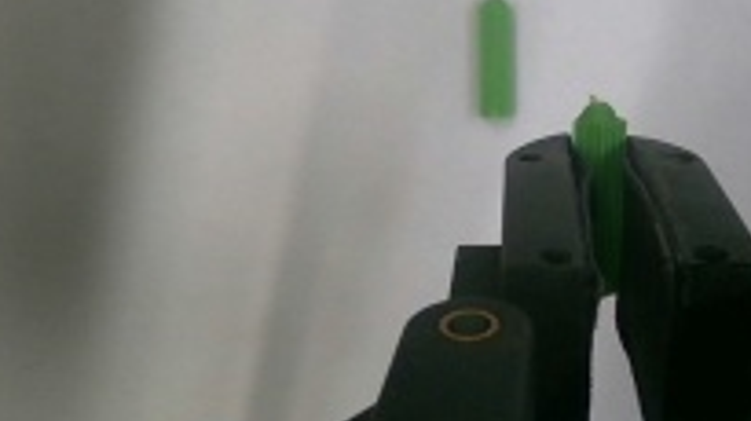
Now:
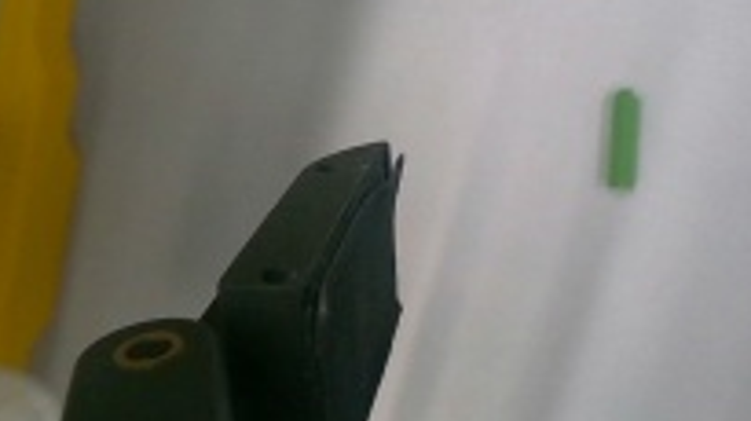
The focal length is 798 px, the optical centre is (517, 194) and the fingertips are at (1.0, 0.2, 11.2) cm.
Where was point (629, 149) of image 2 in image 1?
[503, 69]
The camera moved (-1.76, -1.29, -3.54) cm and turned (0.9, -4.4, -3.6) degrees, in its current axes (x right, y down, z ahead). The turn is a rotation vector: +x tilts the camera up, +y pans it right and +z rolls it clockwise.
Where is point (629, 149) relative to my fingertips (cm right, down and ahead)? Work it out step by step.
Same point in image 1: (503, 69)
Lens distortion: small
Without the rotation = (503, 69) rotated by (-0.9, 4.4, 3.6) degrees = (572, 83)
Disparity in y = 83 - 149 = -66 px
Pixels from centre = 83 - 194 = -111 px
Depth = (focal length * move down - pixels from centre * move ahead) / disparity = (798 * (-1.29) - (-111) * (-3.54)) / (-66) = (-1029.42 - 392.94) / (-66) = -1422.36 / (-66) = 21.6 cm
Right of the camera = (x - centre x) * depth / focal length = (629 - 517) * 21.6 / 798 = 3.0 cm
Down from the camera = (y - centre y) * depth / focal length = (149 - 194) * 21.6 / 798 = -1.2 cm
From the fingertips = (right, down, depth) - fingertips = (3.0, -1.2, 21.6) - (1.0, 0.2, 11.2) = (2.0, -1.4, 10.4) cm
Between the fingers? no
